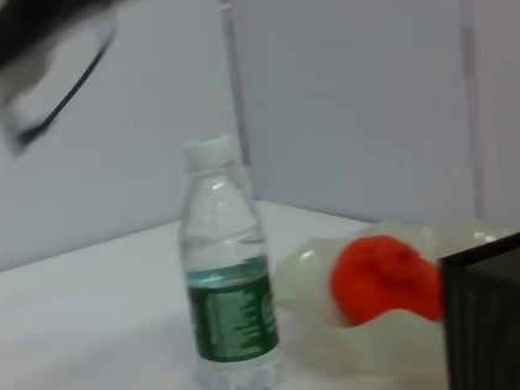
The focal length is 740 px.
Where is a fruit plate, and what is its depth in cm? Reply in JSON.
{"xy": [401, 343], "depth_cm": 46.9}
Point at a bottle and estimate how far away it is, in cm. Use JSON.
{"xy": [225, 266], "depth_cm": 48.7}
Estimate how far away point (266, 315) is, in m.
0.50
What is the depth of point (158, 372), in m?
0.57
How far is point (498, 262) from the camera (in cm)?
40.1
